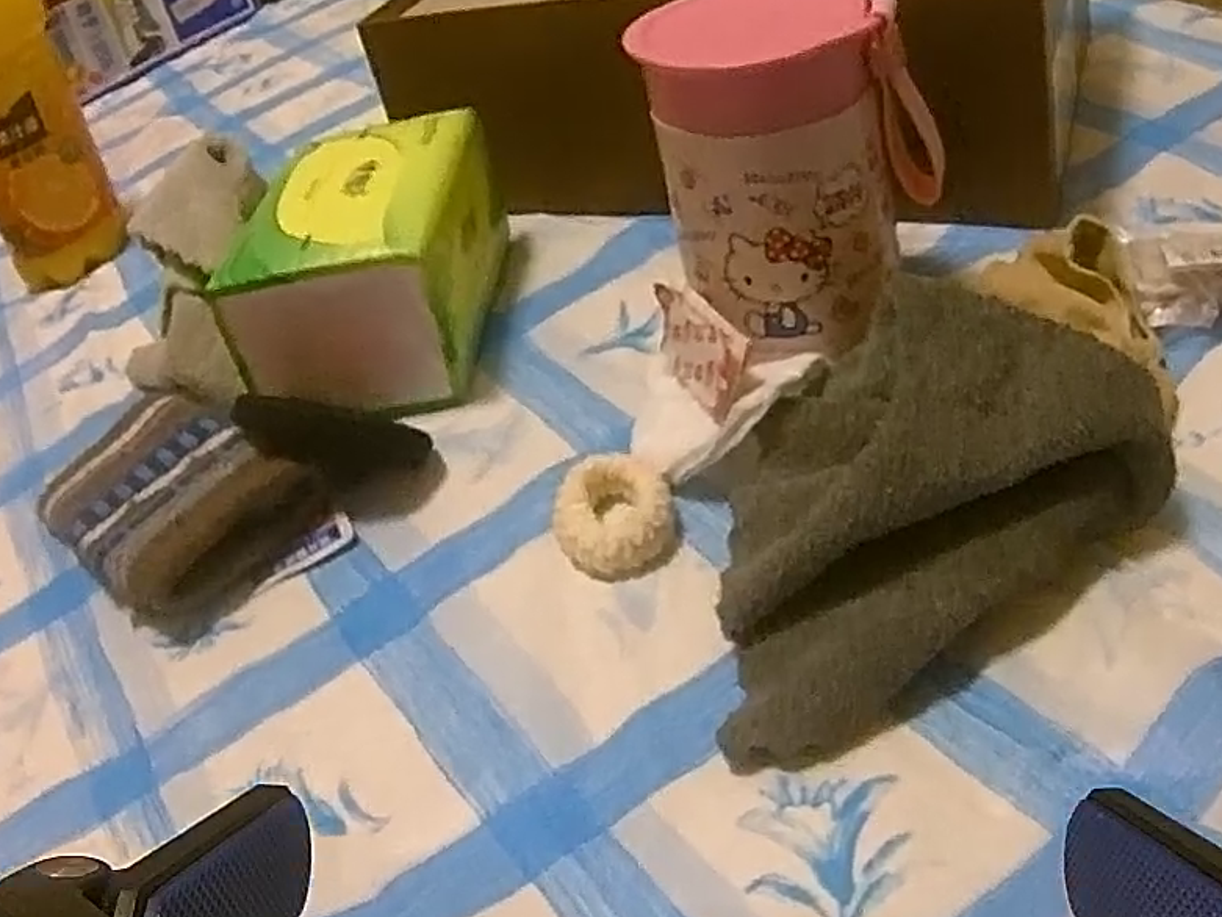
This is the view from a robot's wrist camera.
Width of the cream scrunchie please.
about 4.4 centimeters
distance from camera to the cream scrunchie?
about 39.1 centimeters
